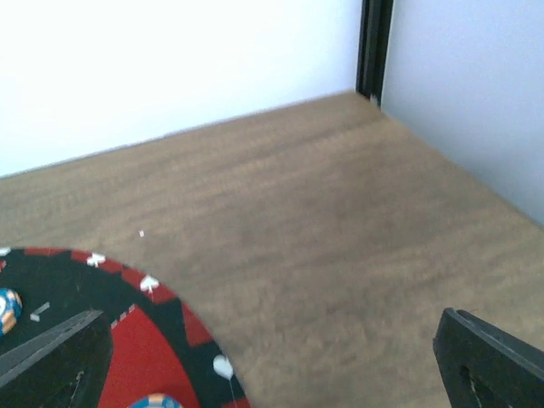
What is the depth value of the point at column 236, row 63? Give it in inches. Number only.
17.7
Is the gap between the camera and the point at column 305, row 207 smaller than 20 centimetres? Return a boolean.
False
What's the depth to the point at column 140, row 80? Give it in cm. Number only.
42.2
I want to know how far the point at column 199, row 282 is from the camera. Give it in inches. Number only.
10.4
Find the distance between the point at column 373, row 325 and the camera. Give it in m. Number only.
0.226
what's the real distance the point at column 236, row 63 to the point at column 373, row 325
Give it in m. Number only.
0.357
